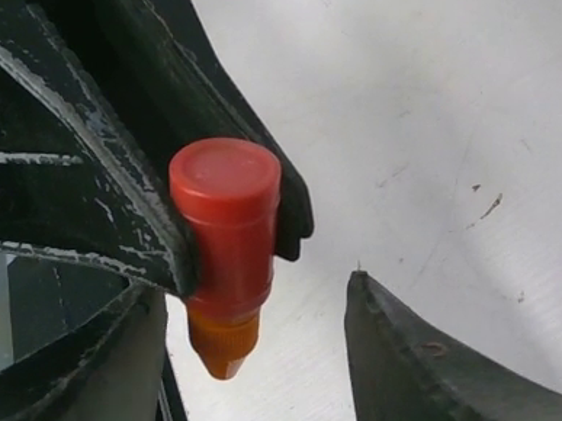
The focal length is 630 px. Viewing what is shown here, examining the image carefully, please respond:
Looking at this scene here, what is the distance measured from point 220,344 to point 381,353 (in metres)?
0.041

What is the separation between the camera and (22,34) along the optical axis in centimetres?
12.8

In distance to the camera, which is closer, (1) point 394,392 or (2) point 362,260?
(1) point 394,392

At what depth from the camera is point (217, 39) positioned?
0.567 meters

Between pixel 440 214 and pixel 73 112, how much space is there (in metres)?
0.283

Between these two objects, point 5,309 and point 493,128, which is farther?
point 5,309

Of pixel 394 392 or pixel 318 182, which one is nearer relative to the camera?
pixel 394 392

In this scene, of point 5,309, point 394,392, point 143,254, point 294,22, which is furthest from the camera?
point 5,309

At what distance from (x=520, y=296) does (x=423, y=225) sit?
71 mm

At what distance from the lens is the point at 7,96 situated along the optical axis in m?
0.151

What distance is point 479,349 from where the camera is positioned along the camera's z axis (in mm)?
326

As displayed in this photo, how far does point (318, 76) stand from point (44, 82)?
1.205ft

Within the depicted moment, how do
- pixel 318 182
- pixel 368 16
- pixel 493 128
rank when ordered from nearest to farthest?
1. pixel 493 128
2. pixel 318 182
3. pixel 368 16

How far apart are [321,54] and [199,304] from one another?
15.25 inches

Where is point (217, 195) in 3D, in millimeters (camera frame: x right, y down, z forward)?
(-12, -3, 113)

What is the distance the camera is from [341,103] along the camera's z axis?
1.480 feet

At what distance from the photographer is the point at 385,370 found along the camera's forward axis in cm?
10.1

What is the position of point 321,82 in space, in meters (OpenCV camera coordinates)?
(0.030, -0.096, 0.472)

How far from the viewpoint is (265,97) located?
498mm

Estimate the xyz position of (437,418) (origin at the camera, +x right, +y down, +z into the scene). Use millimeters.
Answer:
(18, 24, 74)

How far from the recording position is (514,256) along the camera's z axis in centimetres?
33.7

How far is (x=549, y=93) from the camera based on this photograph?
1.203ft

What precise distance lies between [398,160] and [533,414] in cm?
34.3
